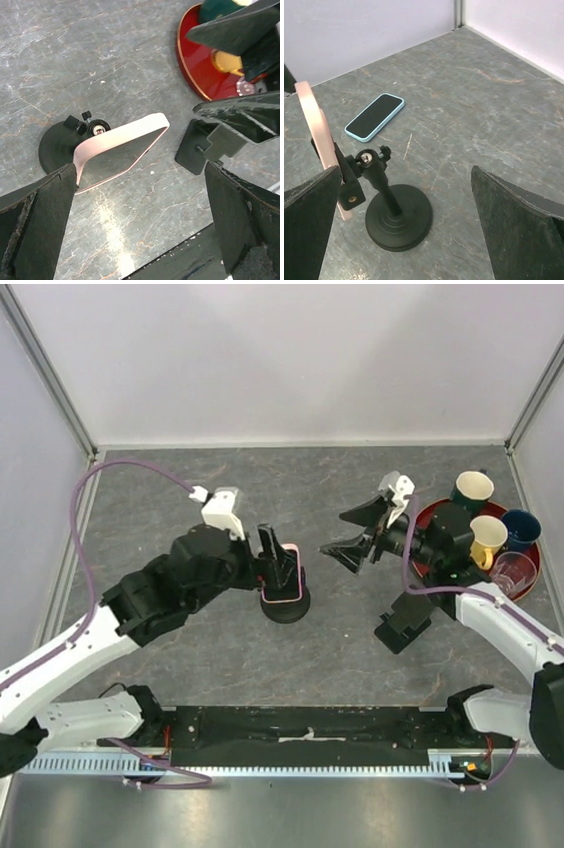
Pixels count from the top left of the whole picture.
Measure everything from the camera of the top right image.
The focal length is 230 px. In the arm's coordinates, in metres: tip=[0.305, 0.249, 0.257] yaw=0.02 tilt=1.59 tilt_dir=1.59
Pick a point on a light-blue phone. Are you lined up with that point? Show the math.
Light-blue phone: at (375, 116)
Where the gripper would land, going straight down: (429, 265)
Gap right in the picture ≈ -0.106 m
Gap up in the picture ≈ 0.320 m
Picture right, in the arm's axes = (cos(yaw), sin(yaw)) = (cos(0.02), sin(0.02)) = (1.000, 0.020)
Picture up, in the arm's axes = (-sin(yaw), cos(yaw)) = (-0.020, 1.000)
Move = gap right × picture right + gap up × picture up = -0.106 × (1.000, 0.020) + 0.320 × (-0.020, 1.000) = (-0.112, 0.318) m
Goal = tip + move = (0.305, 0.249) + (-0.112, 0.318) = (0.193, 0.567) m
Distance to move = √((-0.112)² + 0.318²) = 0.337 m
Lined up (within 0.02 m)? 0.337 ≥ 0.02, so no
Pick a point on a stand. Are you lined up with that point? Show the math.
Stand: at (399, 215)
Where the gripper would land, going straight down: (429, 265)
Gap right in the picture ≈ -0.044 m
Gap up in the picture ≈ 0.071 m
Picture right, in the arm's axes = (cos(yaw), sin(yaw)) = (cos(0.02), sin(0.02)) = (1.000, 0.020)
Picture up, in the arm's axes = (-sin(yaw), cos(yaw)) = (-0.020, 1.000)
Move = gap right × picture right + gap up × picture up = -0.044 × (1.000, 0.020) + 0.071 × (-0.020, 1.000) = (-0.045, 0.070) m
Goal = tip + move = (0.305, 0.249) + (-0.045, 0.070) = (0.260, 0.319) m
Distance to move = √((-0.045)² + 0.070²) = 0.083 m
Lined up (within 0.02 m)? 0.083 ≥ 0.02, so no
